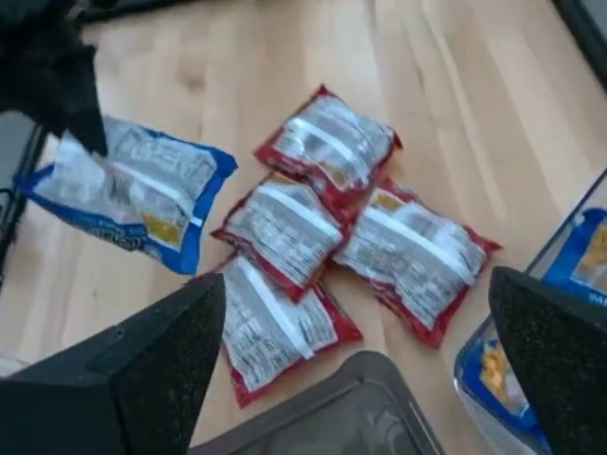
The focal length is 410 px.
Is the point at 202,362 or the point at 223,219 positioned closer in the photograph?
the point at 202,362

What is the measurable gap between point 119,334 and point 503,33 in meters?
0.60

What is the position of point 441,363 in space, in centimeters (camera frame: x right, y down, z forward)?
(11.9, 11.7, 34.9)

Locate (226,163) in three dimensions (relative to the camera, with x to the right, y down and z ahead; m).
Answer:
(-0.063, -0.053, 0.343)

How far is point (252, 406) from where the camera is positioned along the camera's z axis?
1.171 ft

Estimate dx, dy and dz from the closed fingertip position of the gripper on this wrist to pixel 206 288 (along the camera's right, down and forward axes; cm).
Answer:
(-3.6, -0.4, -1.2)

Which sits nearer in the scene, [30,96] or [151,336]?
[151,336]

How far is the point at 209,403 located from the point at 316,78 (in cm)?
40.8

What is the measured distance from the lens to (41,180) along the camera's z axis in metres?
0.31

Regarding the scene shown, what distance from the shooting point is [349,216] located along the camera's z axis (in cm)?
40.1

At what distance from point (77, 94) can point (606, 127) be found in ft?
1.65

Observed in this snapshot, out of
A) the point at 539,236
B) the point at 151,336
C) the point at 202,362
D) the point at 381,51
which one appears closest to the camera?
the point at 151,336

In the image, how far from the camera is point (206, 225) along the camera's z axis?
1.515 ft

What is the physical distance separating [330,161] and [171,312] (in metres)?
0.35

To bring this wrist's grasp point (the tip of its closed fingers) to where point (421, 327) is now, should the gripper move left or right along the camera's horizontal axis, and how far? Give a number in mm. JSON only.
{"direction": "right", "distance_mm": 86}

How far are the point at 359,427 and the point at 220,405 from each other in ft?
0.40

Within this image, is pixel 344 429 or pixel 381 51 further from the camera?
pixel 381 51

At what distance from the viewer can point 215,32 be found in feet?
2.06

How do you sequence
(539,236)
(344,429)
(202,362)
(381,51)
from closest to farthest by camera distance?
(202,362)
(344,429)
(539,236)
(381,51)

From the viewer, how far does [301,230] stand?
382 millimetres

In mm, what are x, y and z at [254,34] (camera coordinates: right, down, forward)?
(-72, -287, 609)

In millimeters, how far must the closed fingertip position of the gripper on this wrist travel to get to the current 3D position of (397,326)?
280

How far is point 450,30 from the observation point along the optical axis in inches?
21.29

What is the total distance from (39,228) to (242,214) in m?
0.27

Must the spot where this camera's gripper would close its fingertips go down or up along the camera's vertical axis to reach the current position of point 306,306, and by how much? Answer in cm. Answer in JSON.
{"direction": "down", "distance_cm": 5.2}

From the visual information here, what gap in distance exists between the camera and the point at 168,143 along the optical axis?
329mm

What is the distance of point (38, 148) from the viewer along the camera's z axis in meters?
0.57
